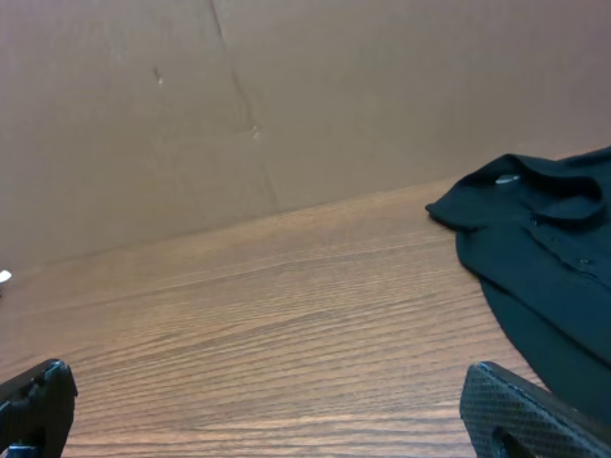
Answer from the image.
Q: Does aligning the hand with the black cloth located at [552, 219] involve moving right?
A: yes
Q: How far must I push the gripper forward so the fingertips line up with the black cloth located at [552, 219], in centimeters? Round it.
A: 29
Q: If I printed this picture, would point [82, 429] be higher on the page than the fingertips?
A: no
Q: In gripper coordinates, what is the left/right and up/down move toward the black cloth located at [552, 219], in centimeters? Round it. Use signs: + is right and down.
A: [27, 8]
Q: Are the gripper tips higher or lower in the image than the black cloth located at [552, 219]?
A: lower
